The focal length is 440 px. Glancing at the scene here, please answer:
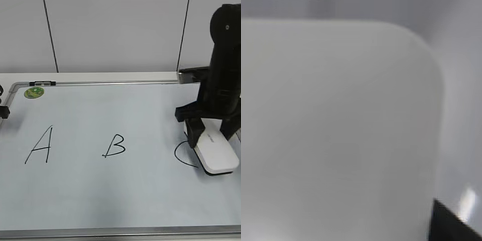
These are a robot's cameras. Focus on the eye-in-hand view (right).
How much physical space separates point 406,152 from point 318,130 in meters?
0.020

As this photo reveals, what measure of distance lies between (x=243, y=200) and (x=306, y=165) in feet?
0.054

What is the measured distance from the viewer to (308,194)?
0.097m

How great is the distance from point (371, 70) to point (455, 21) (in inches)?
3.59

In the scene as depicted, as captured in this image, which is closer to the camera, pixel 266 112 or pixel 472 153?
pixel 266 112

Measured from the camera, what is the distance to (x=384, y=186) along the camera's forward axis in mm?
99

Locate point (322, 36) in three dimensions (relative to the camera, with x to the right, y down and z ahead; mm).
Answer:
(-8, -17, 89)

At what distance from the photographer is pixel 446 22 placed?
173mm

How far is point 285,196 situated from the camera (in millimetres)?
96

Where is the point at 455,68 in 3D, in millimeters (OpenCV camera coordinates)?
(36, -20, 181)

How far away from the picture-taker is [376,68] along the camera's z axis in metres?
0.092

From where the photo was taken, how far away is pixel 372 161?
0.097m

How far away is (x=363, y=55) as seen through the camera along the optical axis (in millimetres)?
91

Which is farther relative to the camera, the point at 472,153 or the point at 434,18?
the point at 472,153

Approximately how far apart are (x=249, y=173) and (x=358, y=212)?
2.6 centimetres

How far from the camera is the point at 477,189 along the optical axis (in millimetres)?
205

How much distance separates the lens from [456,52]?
0.178 m

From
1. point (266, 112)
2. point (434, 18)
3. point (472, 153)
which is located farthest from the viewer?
point (472, 153)

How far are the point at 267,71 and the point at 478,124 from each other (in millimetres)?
123

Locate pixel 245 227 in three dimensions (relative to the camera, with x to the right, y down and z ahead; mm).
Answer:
(-26, 24, 97)

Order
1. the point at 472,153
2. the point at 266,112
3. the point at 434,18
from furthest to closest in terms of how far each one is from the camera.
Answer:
the point at 472,153 → the point at 434,18 → the point at 266,112

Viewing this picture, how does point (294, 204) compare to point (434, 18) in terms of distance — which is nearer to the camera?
point (294, 204)
